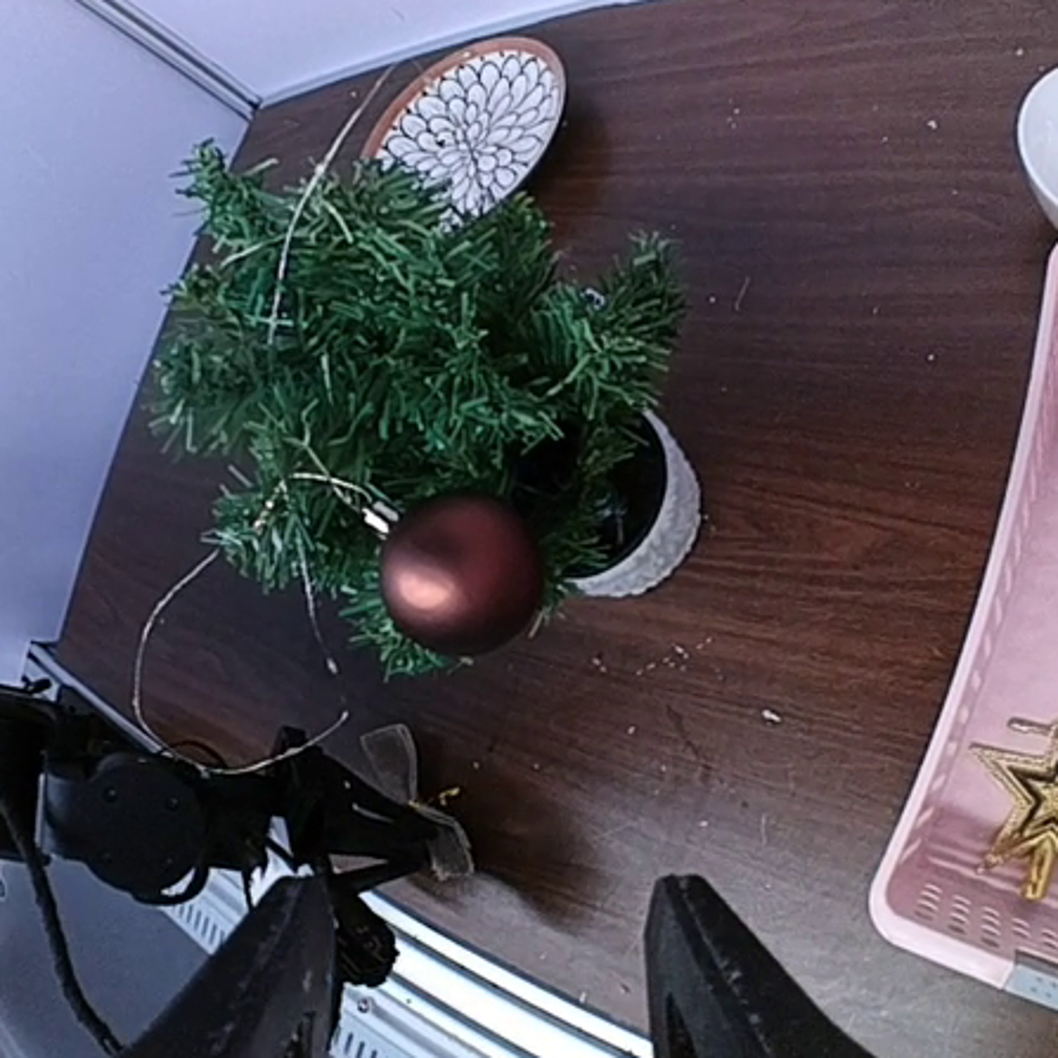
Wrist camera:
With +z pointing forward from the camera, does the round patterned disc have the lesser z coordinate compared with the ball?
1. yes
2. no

2

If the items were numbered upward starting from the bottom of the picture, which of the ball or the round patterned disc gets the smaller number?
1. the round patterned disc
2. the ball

2

